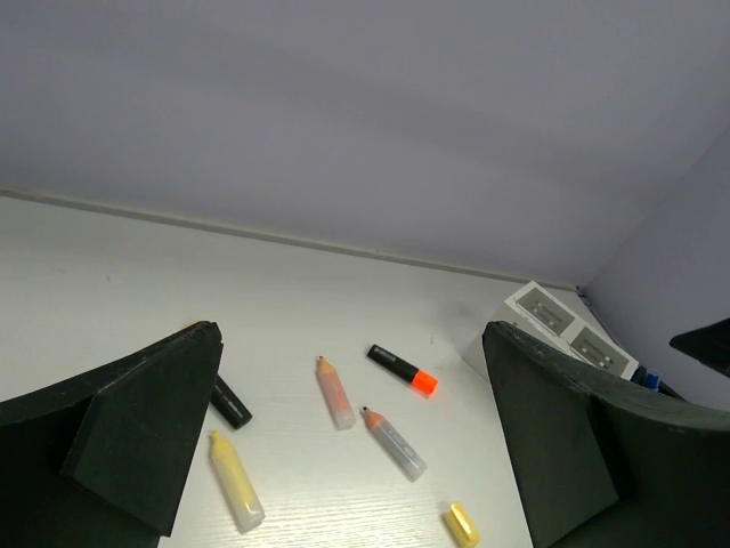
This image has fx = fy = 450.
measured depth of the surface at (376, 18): 0.590 metres
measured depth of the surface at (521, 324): 0.616 metres
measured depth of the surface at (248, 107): 0.633 metres
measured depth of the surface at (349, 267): 0.766 metres
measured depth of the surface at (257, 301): 0.626 metres
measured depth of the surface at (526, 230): 0.905 metres
